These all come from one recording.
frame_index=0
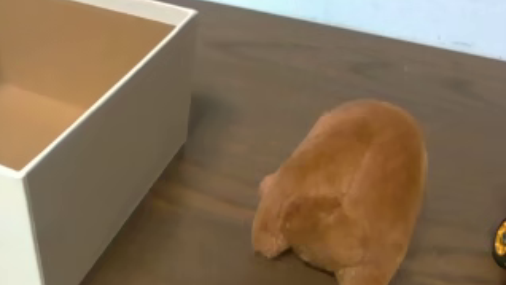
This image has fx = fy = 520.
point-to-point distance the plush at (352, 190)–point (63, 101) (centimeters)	24.9
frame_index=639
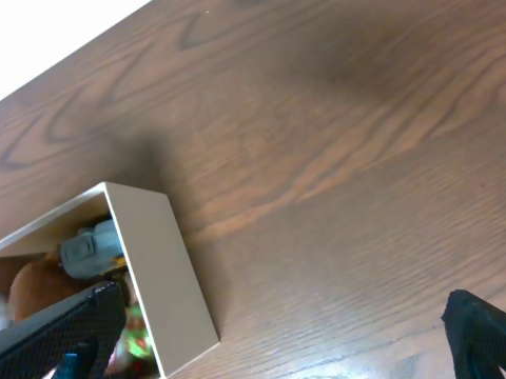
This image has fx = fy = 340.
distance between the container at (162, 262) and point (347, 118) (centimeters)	24.6
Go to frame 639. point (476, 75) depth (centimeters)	32.5
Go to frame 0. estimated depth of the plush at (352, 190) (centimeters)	27.2
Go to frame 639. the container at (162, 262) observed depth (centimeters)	35.4
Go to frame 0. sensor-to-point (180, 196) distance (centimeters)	34.7
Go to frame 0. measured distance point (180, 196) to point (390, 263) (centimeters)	13.9
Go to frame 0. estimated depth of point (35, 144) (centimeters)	36.1
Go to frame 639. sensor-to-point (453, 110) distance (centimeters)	32.8
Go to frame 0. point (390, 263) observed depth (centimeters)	28.9
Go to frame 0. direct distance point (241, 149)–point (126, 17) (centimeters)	12.7
